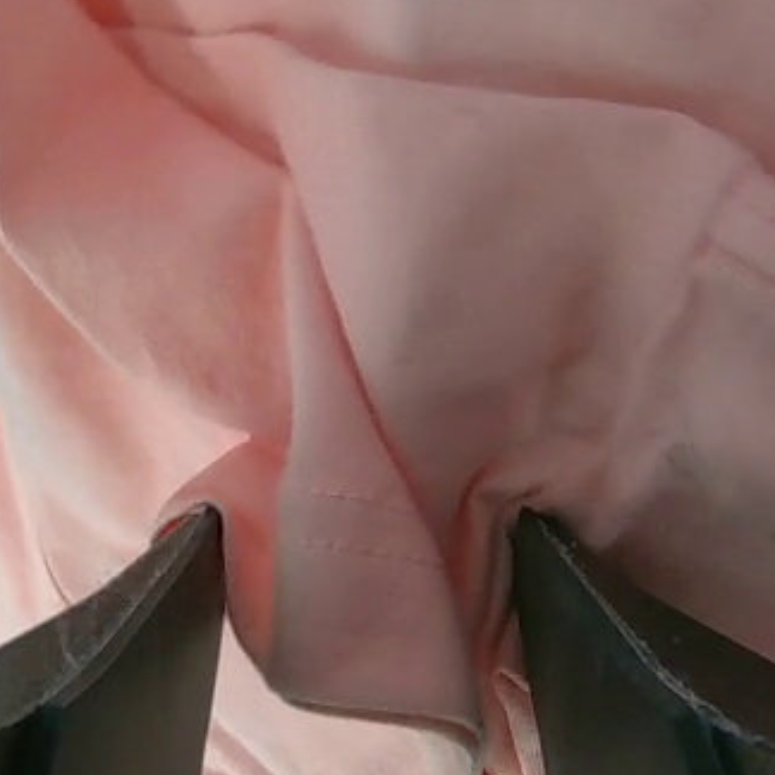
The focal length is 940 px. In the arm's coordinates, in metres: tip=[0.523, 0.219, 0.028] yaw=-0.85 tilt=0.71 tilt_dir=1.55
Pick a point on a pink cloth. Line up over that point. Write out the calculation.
Pink cloth: pixel (374, 190)
Going straight down, the gripper lands at: (371, 536)
Gap right in the image ≈ 0.002 m
Gap up in the image ≈ 0.055 m
Image right, in the arm's axes = (cos(yaw), sin(yaw)) = (cos(-0.85), sin(-0.85)) = (0.660, -0.751)
Image up, in the arm's axes = (-sin(yaw), cos(yaw)) = (0.751, 0.660)
Move = gap right × image right + gap up × image up = 0.002 × (0.660, -0.751) + 0.055 × (0.751, 0.660) = (0.043, 0.035) m
New position = tip + move = (0.523, 0.219) + (0.043, 0.035) = (0.566, 0.254) m
Length of the move = √(0.043² + 0.035²) = 0.055 m
Lined up to begin with (within 0.02 m)? 0.055 ≥ 0.02, so no
